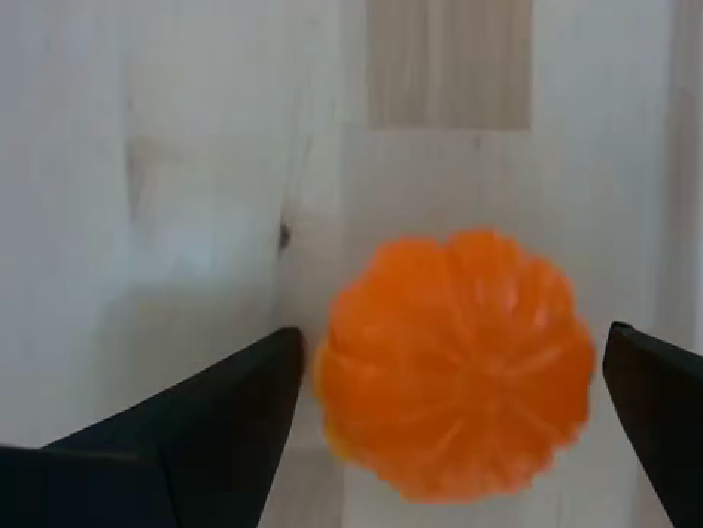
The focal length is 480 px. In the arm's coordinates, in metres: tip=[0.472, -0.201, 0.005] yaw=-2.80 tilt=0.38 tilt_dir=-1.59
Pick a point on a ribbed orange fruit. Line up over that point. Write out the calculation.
Ribbed orange fruit: pixel (453, 363)
Where the gripper would land: (448, 349)
Error right in the picture ~ -0.004 m
Error up in the picture ~ 0.000 m
Picture right, in the arm's axes = (cos(yaw), sin(yaw)) = (cos(-2.80), sin(-2.80)) = (-0.942, -0.335)
Picture up, in the arm's axes = (-sin(yaw), cos(yaw)) = (0.335, -0.942)
Move = error right * picture right + error up * picture up = -0.004 * (-0.942, -0.335) + 0.000 * (0.335, -0.942) = (0.004, 0.001) m
Target = tip + move = (0.472, -0.201) + (0.004, 0.001) = (0.476, -0.200) m
Length of the move = sqrt(0.004**2 + 0.001**2) = 0.004 m
Lined up to begin with (within 0.02 m)? 0.004 < 0.02, so yes
